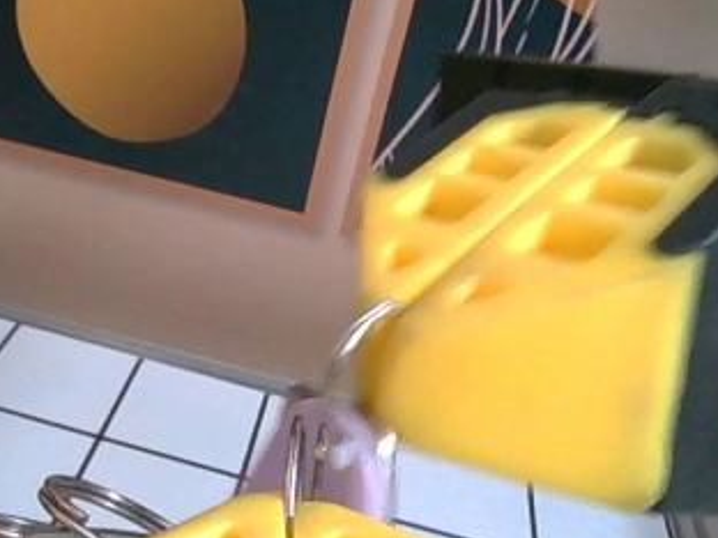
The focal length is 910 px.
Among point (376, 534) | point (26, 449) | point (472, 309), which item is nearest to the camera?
point (376, 534)

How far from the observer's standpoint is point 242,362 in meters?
0.791

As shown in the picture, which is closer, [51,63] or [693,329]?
[693,329]

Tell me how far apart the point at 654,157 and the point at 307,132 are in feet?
1.844

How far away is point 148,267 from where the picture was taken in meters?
0.753

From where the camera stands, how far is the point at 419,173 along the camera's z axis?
0.450ft

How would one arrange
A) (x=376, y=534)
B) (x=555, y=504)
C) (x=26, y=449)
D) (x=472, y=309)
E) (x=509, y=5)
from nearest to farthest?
1. (x=376, y=534)
2. (x=472, y=309)
3. (x=26, y=449)
4. (x=509, y=5)
5. (x=555, y=504)

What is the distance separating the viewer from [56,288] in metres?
0.772

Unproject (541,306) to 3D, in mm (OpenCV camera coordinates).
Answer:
(21, 4, 108)

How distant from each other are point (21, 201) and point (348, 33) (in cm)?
30.8

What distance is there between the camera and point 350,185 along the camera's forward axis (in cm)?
70.4

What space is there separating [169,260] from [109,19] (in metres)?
0.204

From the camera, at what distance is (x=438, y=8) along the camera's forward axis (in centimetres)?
63.0

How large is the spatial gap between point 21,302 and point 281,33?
1.121ft

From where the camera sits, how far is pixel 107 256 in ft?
2.462

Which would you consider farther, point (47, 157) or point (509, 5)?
point (47, 157)

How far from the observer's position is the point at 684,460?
12.3cm

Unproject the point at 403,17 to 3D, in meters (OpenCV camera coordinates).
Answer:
(0.031, -0.177, 0.635)

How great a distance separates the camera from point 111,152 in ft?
2.319

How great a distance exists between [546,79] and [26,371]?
56.2 cm

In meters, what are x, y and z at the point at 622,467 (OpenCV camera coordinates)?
(0.032, 0.024, 0.116)

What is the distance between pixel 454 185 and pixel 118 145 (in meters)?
0.611

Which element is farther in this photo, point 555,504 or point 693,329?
point 555,504
